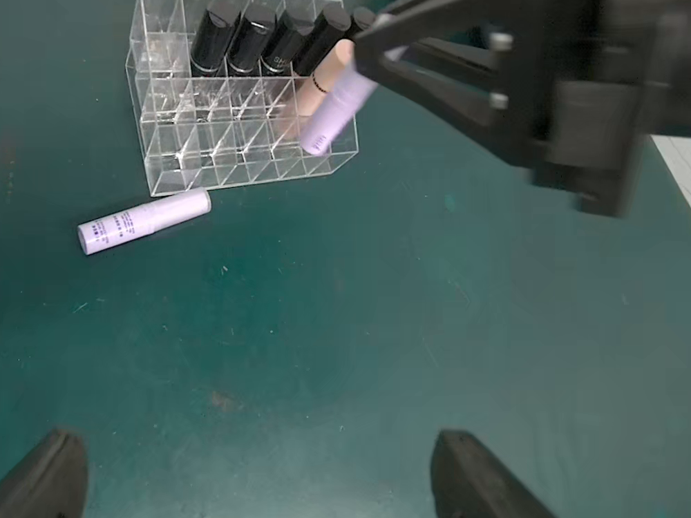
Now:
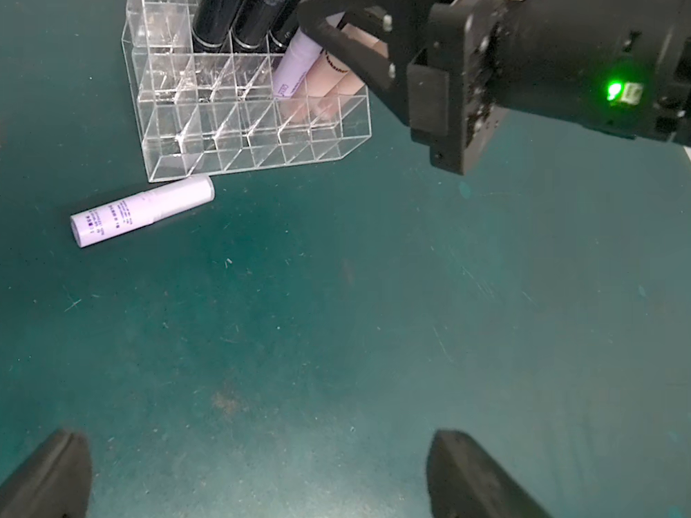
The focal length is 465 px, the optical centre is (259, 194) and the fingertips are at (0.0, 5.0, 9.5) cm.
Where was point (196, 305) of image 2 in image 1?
[193, 309]
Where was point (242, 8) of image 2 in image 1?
[236, 36]
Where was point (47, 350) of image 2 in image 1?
[54, 350]
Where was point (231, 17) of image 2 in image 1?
[226, 44]
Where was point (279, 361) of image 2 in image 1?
[272, 363]
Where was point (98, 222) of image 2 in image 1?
[103, 231]
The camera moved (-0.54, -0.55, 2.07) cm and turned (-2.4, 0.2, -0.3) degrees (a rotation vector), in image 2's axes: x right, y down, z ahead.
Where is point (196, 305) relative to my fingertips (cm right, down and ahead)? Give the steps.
Match in image 1: (193, 309)
Lens distortion: small
Corrected for the turn = (193, 309) rotated by (2.4, -0.2, 0.3) degrees = (191, 288)
Disparity in y = 288 − 305 = -17 px
Pixels from centre = 288 − 194 = 94 px
Depth = (focal length × move down − pixels from centre × move ahead) ÷ disparity = (465 × (-0.55) − 94 × 2.07) ÷ (-17) = (-255.75 − 194.58) ÷ (-17) = -450.33 ÷ (-17) = 26.5 cm
Right of the camera ≈ -3.6 cm
Down from the camera ≈ 5.9 cm
Offset = (right, down, depth) − fingertips = (-3.6, 5.9, 26.5) − (0.0, 5.0, 9.5) = (-3.6, 0.9, 17.0) cm
Between the fingers? no
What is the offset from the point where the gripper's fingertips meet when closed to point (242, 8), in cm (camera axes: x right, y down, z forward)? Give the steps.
Match in image 1: (236, 36)
Lens distortion: small
Corrected for the turn = (236, 36) rotated by (2.4, -0.2, 0.3) degrees = (235, 14)
Disparity in x = 235 − 242 = -7 px, too small to triangulate
Depth ≈ 24.8 cm
Right of the camera ≈ -0.9 cm
Down from the camera ≈ -9.3 cm
Offset = (right, down, depth) − fingertips = (-0.9, -9.3, 24.8) − (0.0, 5.0, 9.5) = (-0.9, -14.3, 15.3) cm
Between the fingers? no
